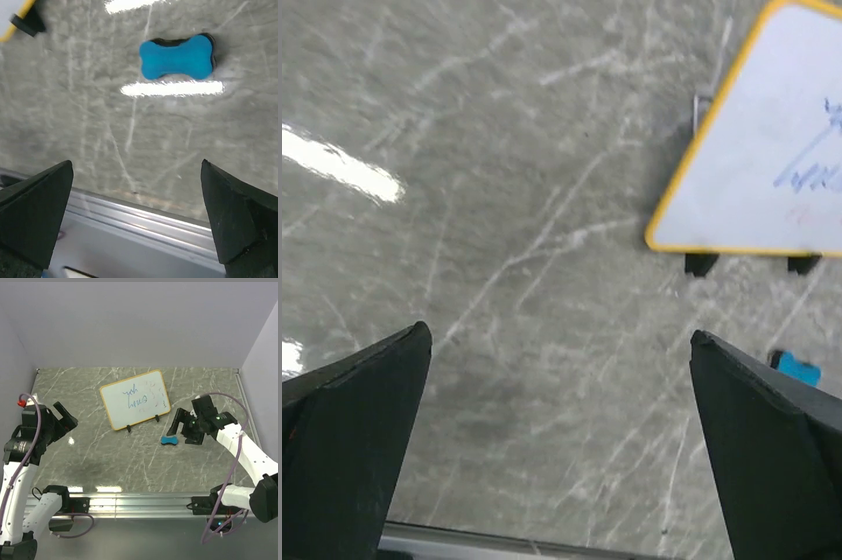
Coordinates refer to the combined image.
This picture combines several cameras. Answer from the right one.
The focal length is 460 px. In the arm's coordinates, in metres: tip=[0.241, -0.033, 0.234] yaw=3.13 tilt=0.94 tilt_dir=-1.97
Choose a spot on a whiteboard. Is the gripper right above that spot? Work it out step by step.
Whiteboard: at (812, 146)
Where the gripper would land: (433, 295)
Offset right in the picture: about 0.286 m
Offset up in the picture: about 0.126 m
Picture right, in the arm's axes = (cos(yaw), sin(yaw)) = (cos(3.13), sin(3.13)) = (-1.000, 0.012)
Picture up, in the arm's axes = (-sin(yaw), cos(yaw)) = (-0.012, -1.000)
Move = offset right * picture right + offset up * picture up = 0.286 * (-1.000, 0.012) + 0.126 * (-0.012, -1.000) = (-0.288, -0.123) m
New position = tip + move = (0.241, -0.033) + (-0.288, -0.123) = (-0.047, -0.156) m
Length of the move = sqrt((-0.288)^2 + (-0.123)^2) = 0.313 m
Lined up (within 0.02 m)? 0.313 >= 0.02, so no
